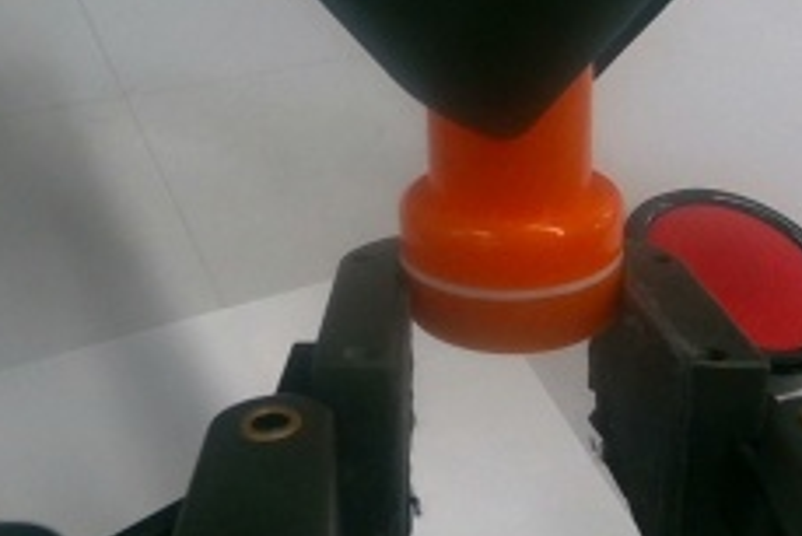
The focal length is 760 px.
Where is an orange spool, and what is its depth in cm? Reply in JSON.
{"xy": [513, 211], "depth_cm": 7.8}
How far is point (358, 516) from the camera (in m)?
0.074
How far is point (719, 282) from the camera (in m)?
0.215
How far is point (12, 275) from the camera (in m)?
0.189
